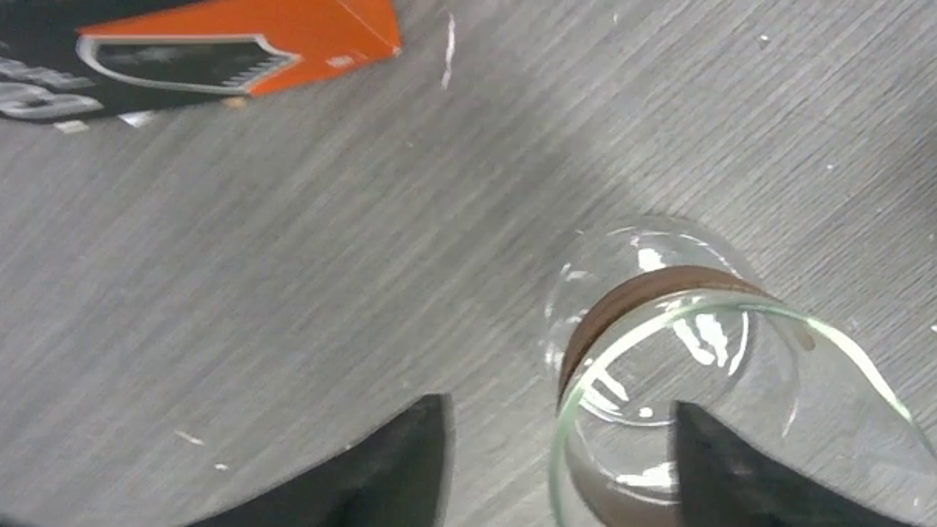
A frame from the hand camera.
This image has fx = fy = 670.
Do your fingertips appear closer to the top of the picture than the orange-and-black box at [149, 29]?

no

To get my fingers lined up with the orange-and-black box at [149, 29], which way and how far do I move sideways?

left 100mm

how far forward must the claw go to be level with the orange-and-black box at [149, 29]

approx. 77mm

